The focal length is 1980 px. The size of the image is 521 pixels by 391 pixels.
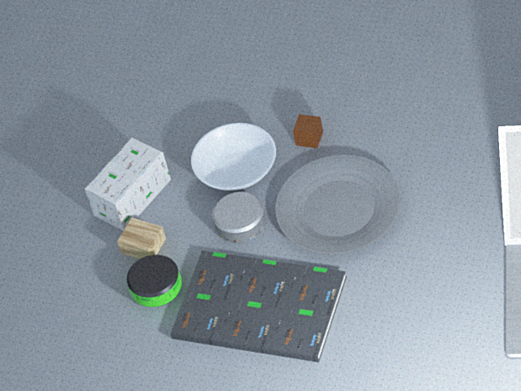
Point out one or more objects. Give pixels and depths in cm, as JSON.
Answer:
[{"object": "block", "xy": [141, 239], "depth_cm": 322.4}, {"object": "bowl", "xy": [234, 156], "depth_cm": 334.1}]

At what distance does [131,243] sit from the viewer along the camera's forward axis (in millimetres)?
3220

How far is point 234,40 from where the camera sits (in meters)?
3.517

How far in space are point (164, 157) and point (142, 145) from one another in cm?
4.1

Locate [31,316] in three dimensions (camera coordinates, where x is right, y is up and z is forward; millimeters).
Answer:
(-370, -195, 3201)

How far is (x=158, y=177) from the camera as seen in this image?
3300mm

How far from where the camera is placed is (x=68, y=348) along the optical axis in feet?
10.333

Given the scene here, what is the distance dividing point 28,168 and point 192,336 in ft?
1.617

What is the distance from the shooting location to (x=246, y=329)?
310.0 centimetres

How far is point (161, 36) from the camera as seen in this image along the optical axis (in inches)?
139.81

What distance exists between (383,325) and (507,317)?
193 millimetres

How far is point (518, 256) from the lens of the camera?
3111mm

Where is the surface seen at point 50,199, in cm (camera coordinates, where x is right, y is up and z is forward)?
(-35.5, -0.6, 335.1)

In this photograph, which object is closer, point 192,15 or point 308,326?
point 308,326

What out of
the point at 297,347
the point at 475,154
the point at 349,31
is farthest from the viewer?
the point at 349,31

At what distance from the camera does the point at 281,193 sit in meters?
3.260

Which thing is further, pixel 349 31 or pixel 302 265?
pixel 349 31

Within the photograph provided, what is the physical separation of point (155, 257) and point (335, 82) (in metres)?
0.475
